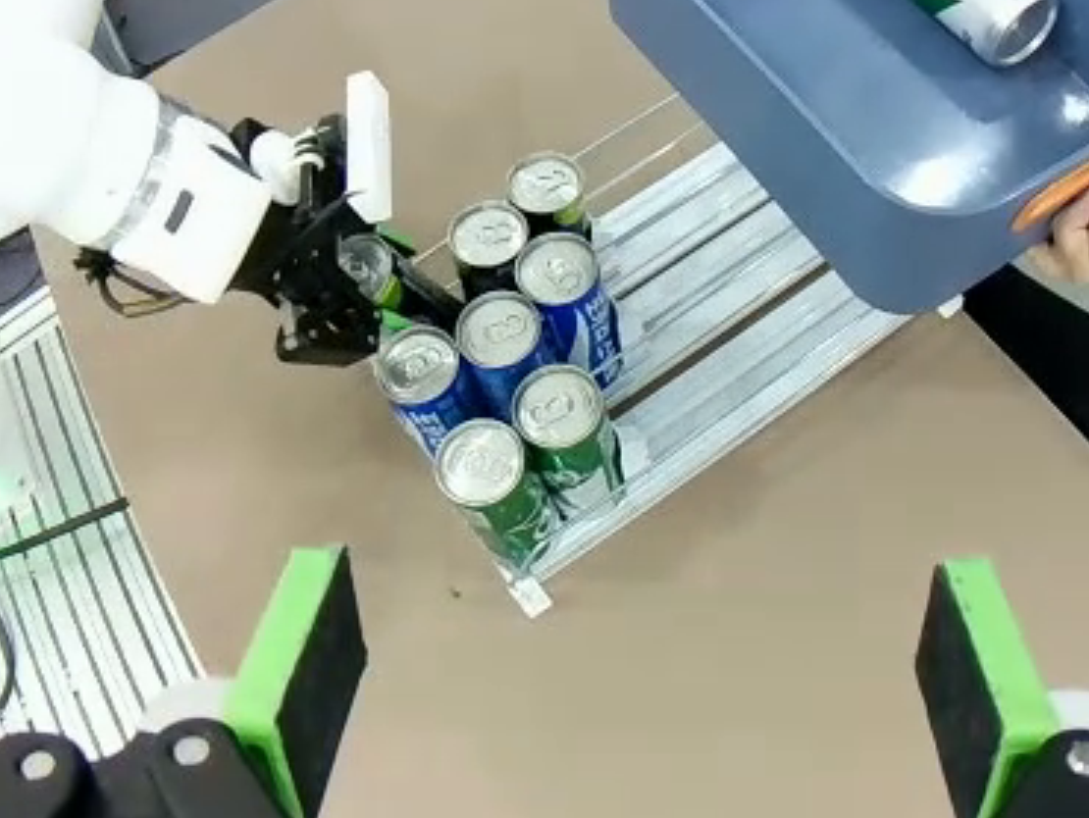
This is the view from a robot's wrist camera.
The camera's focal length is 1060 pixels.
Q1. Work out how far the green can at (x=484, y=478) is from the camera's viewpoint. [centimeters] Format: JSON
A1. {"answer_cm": 57.8}

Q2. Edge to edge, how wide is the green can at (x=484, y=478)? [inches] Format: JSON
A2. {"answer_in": 1.8}

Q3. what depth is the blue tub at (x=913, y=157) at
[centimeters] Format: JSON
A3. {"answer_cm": 53.0}

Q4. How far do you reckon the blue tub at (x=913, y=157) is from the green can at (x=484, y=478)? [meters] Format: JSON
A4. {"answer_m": 0.290}

